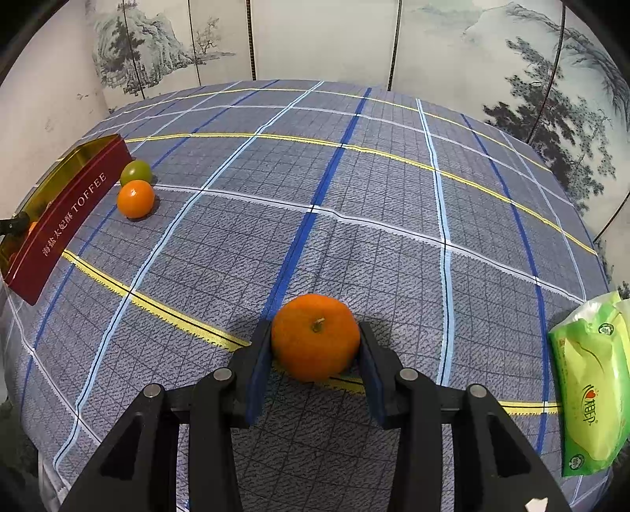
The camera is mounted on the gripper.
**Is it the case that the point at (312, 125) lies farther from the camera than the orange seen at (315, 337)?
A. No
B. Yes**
B

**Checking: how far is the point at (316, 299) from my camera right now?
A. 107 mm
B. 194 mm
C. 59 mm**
A

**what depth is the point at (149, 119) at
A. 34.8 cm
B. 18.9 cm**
A

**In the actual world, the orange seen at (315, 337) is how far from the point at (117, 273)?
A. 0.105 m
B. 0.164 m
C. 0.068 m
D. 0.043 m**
B

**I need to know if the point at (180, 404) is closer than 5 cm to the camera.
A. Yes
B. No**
B

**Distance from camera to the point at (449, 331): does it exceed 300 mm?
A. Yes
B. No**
B

